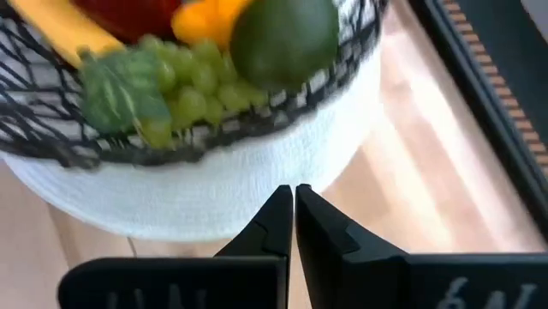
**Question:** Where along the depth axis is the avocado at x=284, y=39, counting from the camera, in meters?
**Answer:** 0.160 meters

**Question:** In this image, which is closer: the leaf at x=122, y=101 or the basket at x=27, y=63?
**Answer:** the leaf

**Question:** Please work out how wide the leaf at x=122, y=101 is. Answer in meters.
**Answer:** 0.042 meters

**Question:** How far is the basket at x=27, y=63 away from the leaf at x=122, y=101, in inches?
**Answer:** 5.4 inches

